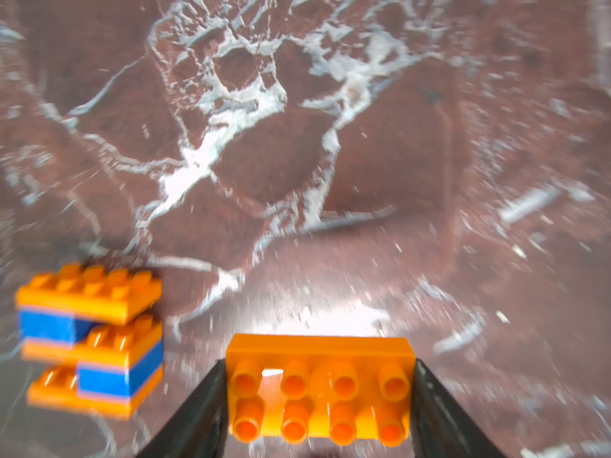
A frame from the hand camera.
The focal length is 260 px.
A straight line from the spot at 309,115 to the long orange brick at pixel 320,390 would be 13 cm long.
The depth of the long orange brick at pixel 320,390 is 9 cm.
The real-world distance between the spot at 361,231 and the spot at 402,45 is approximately 10 cm.
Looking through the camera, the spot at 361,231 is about 16 cm away.
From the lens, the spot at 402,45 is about 14 cm away.
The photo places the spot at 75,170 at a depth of 17 cm.
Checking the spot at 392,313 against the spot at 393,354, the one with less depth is the spot at 393,354.
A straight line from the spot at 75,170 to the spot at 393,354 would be 21 cm long.
